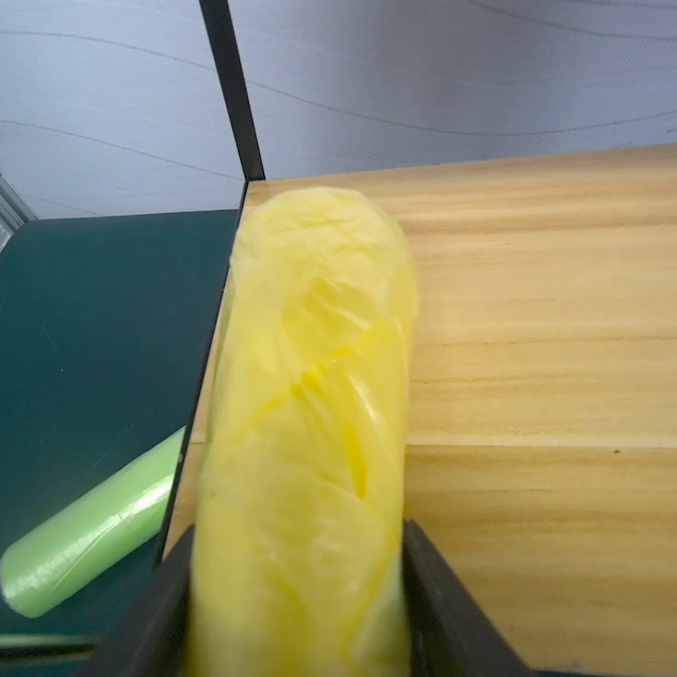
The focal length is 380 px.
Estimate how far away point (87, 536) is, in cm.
26.4
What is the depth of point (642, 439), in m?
0.117
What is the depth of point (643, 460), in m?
0.114
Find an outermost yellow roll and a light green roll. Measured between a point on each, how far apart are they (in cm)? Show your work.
Outermost yellow roll: at (299, 602), depth ≈ 6.4 cm
Light green roll: at (80, 541), depth ≈ 26.2 cm
Offset in the image plane ≈ 17.4 cm
Depth offset = 26.2 − 6.4 = 19.8 cm
Total distance = √(offset in the image plane² + depth offset²) = √(17.4² + 19.8²) = 26.4 cm
